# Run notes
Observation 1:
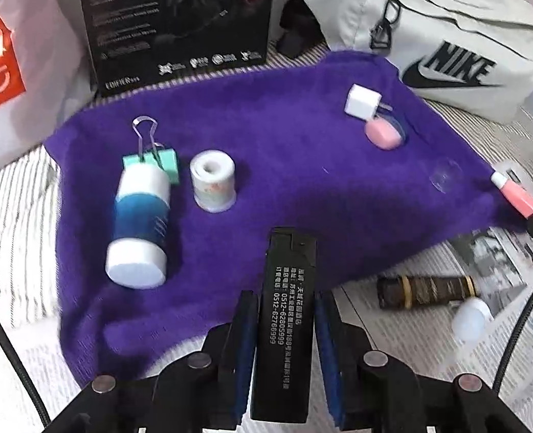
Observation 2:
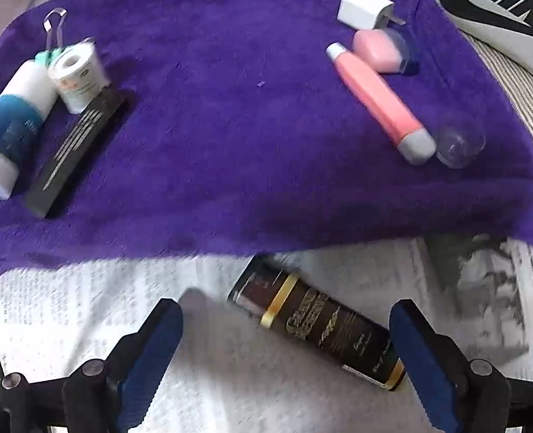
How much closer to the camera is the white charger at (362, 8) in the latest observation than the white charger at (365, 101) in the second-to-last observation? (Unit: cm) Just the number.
11.3
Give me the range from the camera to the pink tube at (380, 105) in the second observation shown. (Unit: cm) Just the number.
14.7
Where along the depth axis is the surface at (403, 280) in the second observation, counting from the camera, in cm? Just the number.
12.8
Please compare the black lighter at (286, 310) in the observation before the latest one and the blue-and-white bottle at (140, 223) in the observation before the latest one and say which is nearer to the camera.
black lighter
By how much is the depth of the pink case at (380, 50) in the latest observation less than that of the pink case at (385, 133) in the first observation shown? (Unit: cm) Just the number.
10.7
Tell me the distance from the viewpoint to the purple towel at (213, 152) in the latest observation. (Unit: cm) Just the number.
14.5
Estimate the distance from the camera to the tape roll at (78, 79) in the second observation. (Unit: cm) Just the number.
13.7
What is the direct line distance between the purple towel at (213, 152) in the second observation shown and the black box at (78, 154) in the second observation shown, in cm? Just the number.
6.9
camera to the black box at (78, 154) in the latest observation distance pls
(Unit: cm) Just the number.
13.3
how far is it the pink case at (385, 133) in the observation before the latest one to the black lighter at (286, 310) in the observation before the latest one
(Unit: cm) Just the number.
21.2
